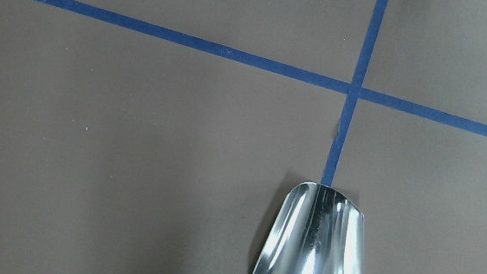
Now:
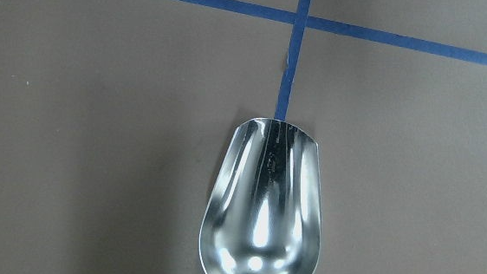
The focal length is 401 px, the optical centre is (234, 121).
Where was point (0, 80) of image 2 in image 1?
[60, 123]
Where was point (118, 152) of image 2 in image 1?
[167, 202]
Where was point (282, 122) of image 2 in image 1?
[331, 189]
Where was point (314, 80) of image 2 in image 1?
[362, 149]
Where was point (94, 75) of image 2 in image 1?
[152, 126]
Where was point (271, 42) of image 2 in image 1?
[324, 110]
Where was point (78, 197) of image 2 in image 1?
[124, 243]
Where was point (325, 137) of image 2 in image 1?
[368, 206]
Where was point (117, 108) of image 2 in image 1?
[170, 160]
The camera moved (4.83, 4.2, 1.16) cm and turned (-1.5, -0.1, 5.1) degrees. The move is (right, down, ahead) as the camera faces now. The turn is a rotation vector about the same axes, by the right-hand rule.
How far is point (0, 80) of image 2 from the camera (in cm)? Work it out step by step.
Match in image 1: (60, 123)
Lens distortion: small
Corrected for the turn = (60, 123) rotated by (1.5, 0.1, -5.1) degrees = (61, 128)
Disparity in x = 61 − 0 = 61 px
Pixels from centre = 61 − 234 = -173 px
Depth = (focal length × move right − pixels from centre × move ahead) / disparity = (401 × 4.83 − (-173) × 1.16) / 61 = (1936.83 − (-200.68)) / 61 = 2137.51 / 61 = 35.0 cm
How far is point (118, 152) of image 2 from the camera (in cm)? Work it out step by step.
Match in image 1: (167, 202)
Lens distortion: small
Corrected for the turn = (167, 202) rotated by (1.5, 0.1, -5.1) degrees = (175, 197)
Disparity in x = 175 − 118 = 57 px
Pixels from centre = 175 − 234 = -59 px
Depth = (focal length × move right − pixels from centre × move ahead) / disparity = (401 × 4.83 − (-59) × 1.16) / 57 = (1936.83 − (-68.44)) / 57 = 2005.27 / 57 = 35.2 cm
